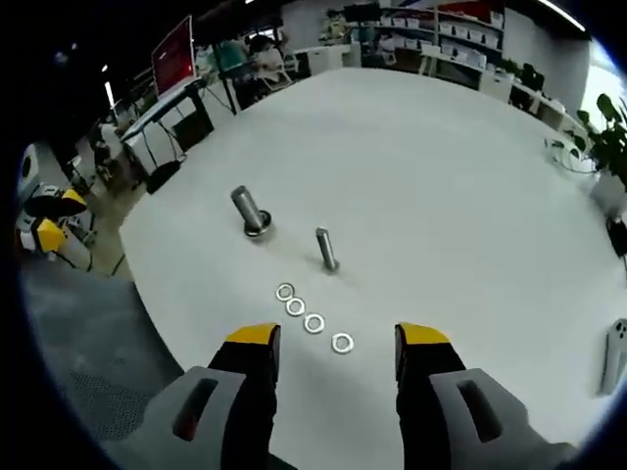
Operator: Taking depth into account, what's the distance between pixel (278, 294) and the slim threaded stud at pixel (326, 250)?
a) 7.0 cm
b) 15.0 cm
c) 32.3 cm
Robot: a
Operator: Work out how far the slim threaded stud at pixel (326, 250) is from the camera's viewpoint.
a) 29.9 cm
b) 89.3 cm
c) 17.3 cm
d) 51.7 cm
Robot: c
Operator: What's the distance from my viewpoint to pixel (386, 296)?
a) 18.2 cm
b) 28.7 cm
c) 45.4 cm
Robot: a
Operator: Is pixel (216, 268) less than 50 cm out from the lens?
a) Yes
b) No
Robot: a
Operator: Guess how far pixel (290, 343) is from the lens.
a) 70.5 cm
b) 8.1 cm
c) 34.3 cm
d) 16.7 cm
Robot: d
Operator: In this picture, how far from the camera is pixel (278, 294)?
a) 10.5 cm
b) 19.6 cm
c) 36.5 cm
d) 5.6 cm
Robot: b
Operator: Is the separation between pixel (279, 307) and the camera under 10 cm?
a) Yes
b) No
Robot: b
Operator: depth from camera for pixel (363, 342)
a) 8.4 cm
b) 4.4 cm
c) 16.0 cm
Robot: c
